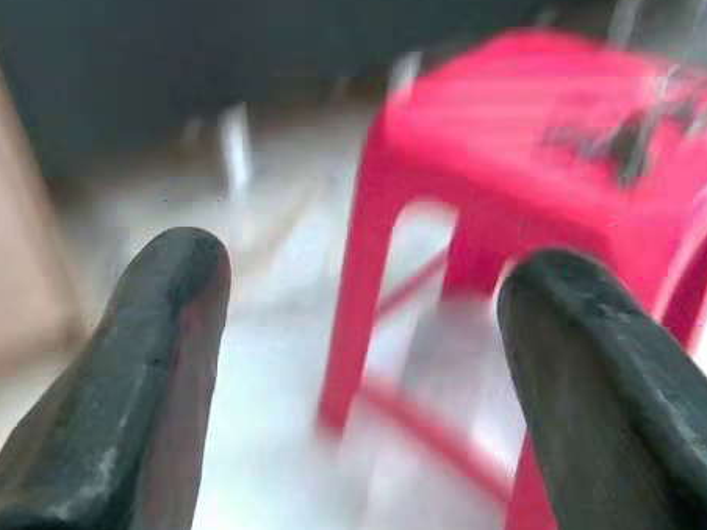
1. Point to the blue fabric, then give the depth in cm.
I don't see the blue fabric anywhere in the frame.
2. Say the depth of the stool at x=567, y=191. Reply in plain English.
Relative to the camera, the stool at x=567, y=191 sits at a depth of 45 cm.
